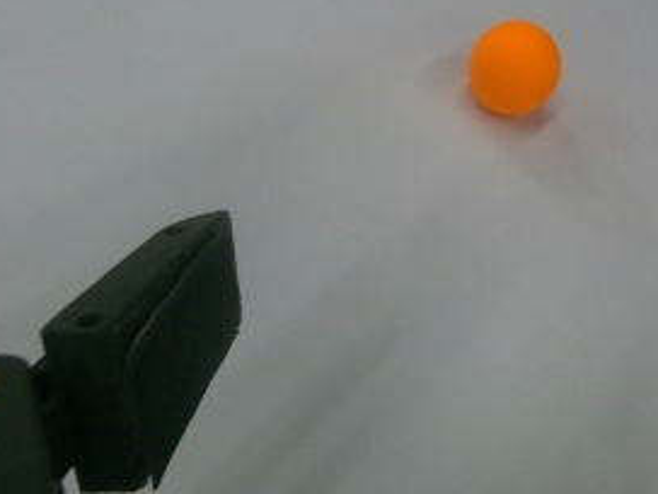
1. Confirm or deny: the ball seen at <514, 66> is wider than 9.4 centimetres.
no
